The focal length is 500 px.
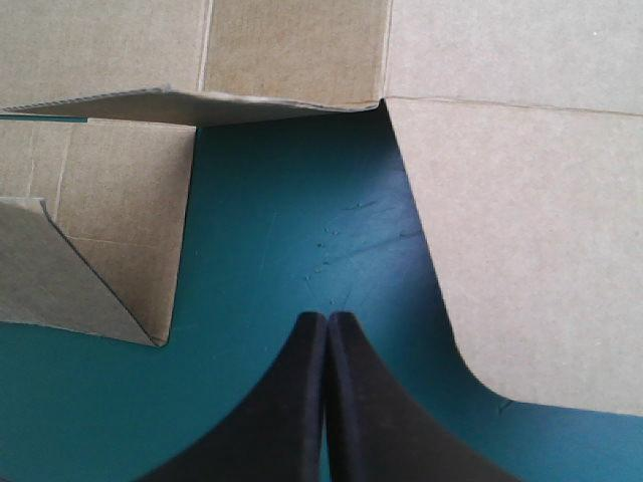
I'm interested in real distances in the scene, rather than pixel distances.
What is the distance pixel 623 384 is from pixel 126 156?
241 millimetres

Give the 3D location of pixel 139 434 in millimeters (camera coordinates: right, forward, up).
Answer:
(-87, 240, -104)

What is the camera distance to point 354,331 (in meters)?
0.11

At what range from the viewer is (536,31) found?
202 mm

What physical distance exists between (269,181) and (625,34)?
16.0 cm

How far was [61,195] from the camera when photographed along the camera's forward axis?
269 mm

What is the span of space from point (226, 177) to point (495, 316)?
140mm

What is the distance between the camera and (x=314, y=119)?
0.785 ft

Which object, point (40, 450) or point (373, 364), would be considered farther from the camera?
point (40, 450)

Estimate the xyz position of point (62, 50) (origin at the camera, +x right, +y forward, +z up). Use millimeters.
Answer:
(-142, 276, 92)

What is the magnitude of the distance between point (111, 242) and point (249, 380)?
3.99 inches

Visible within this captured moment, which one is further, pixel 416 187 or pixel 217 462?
pixel 416 187

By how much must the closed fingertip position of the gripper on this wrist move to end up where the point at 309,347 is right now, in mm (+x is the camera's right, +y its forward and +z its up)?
(-3, -24, 6)

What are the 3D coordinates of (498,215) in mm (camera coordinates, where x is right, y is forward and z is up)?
(68, 189, 1)

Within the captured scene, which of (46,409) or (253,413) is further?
(46,409)

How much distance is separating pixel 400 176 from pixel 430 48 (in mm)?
56

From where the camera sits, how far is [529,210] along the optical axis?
0.615ft

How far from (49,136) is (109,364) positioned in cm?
12.8

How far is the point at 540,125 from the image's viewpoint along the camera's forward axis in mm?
193

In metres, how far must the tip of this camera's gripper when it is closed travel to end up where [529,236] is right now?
0.10

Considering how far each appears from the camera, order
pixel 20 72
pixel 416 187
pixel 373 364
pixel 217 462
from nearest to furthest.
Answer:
1. pixel 217 462
2. pixel 373 364
3. pixel 416 187
4. pixel 20 72

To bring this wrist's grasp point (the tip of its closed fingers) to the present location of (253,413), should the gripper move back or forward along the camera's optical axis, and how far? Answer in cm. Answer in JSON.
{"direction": "back", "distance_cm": 4.6}

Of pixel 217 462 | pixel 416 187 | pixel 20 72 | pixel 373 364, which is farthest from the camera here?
pixel 20 72

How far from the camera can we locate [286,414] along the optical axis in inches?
3.00

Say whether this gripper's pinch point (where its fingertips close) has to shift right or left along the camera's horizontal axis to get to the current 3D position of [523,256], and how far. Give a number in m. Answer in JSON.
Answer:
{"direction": "right", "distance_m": 0.074}

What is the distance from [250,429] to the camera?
0.07m

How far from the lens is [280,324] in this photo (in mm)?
231
